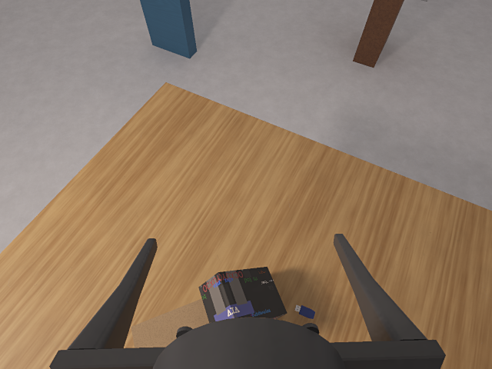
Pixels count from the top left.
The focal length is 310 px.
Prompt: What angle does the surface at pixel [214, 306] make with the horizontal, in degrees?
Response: around 48 degrees

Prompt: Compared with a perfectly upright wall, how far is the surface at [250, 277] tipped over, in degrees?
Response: around 48 degrees

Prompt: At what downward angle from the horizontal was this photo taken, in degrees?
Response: around 59 degrees

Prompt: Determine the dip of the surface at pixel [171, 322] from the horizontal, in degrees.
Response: around 0 degrees

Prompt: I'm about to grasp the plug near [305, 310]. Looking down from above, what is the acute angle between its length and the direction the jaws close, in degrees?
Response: around 24 degrees

